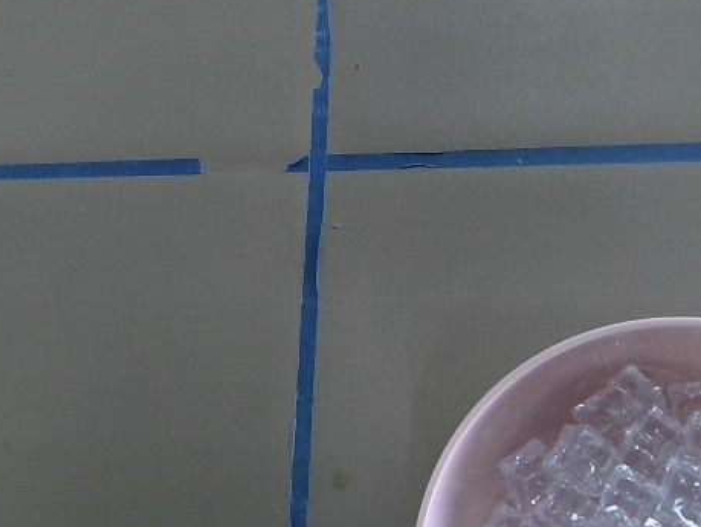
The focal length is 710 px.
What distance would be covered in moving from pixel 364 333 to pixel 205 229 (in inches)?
4.49

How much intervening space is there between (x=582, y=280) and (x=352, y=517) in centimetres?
17.4

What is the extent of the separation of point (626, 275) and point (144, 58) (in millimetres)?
316

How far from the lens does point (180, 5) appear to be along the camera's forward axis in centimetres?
44.6

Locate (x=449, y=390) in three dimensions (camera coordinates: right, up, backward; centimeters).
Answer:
(5.3, -6.7, -37.4)

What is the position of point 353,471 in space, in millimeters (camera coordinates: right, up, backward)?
(2, -110, -379)

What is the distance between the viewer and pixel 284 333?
39.9cm

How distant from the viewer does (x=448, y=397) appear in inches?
14.69

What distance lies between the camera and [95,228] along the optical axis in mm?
436

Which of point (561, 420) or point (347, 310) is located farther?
point (347, 310)

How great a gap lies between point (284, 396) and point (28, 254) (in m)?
0.19

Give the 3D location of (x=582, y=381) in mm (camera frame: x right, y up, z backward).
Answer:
(102, -52, -308)

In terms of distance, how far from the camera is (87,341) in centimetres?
42.6

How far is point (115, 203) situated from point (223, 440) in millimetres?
158

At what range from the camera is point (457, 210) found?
38.7cm

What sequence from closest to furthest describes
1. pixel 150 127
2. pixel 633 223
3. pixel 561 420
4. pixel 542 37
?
pixel 561 420 → pixel 633 223 → pixel 542 37 → pixel 150 127

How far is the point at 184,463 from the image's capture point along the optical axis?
1.317 ft

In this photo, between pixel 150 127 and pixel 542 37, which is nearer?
pixel 542 37

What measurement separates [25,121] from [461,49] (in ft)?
0.92

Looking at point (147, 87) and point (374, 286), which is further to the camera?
point (147, 87)

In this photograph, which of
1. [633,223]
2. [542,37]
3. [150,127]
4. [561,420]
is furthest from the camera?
[150,127]

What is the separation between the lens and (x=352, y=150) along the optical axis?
406 mm

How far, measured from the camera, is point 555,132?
0.38 meters
